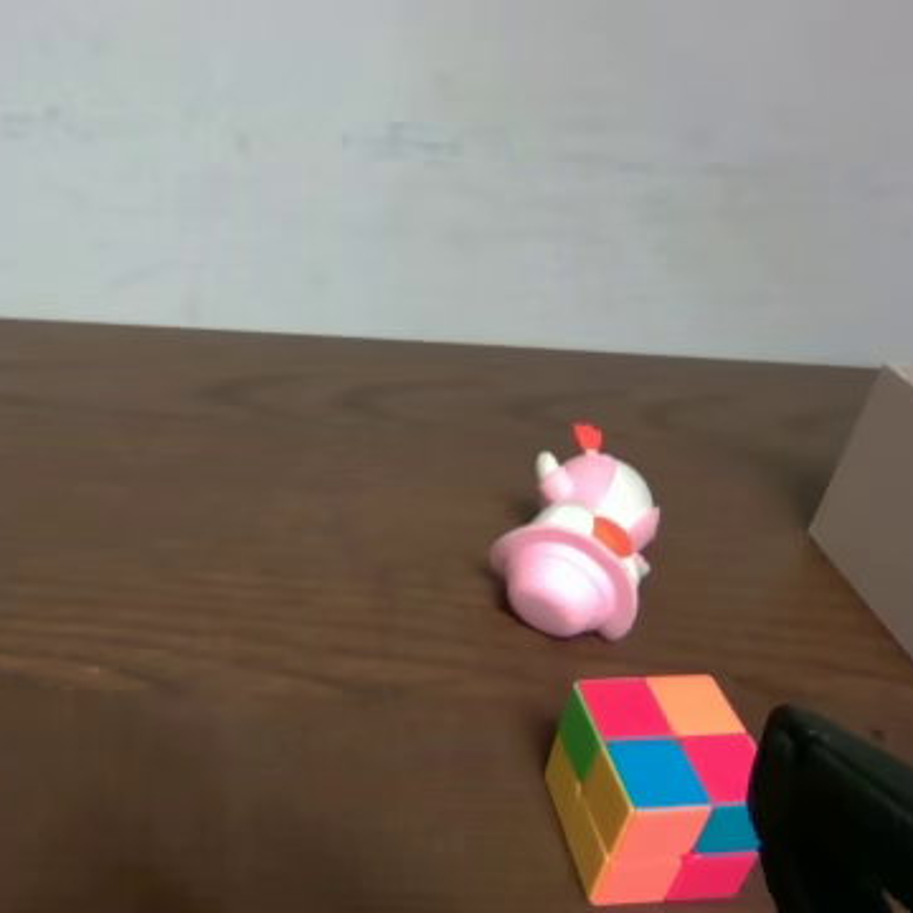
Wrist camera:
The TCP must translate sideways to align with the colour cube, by 0.09 m to the right.
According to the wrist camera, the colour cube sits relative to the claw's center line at 0.12 m down.
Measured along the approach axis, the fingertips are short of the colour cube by 0.11 m.
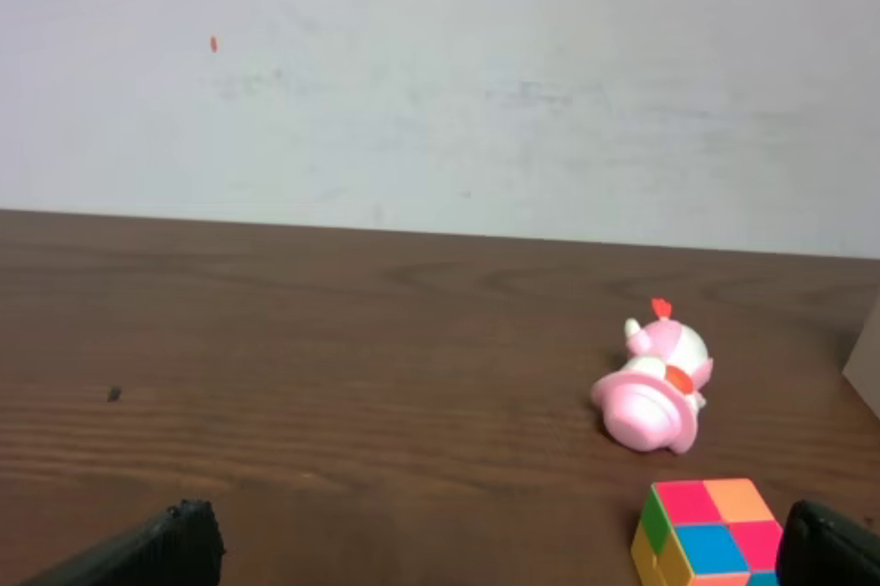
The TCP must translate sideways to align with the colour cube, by 0.09 m to the right.
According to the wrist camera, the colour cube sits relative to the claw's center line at 0.12 m down.
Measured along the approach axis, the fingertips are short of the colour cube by 0.11 m.
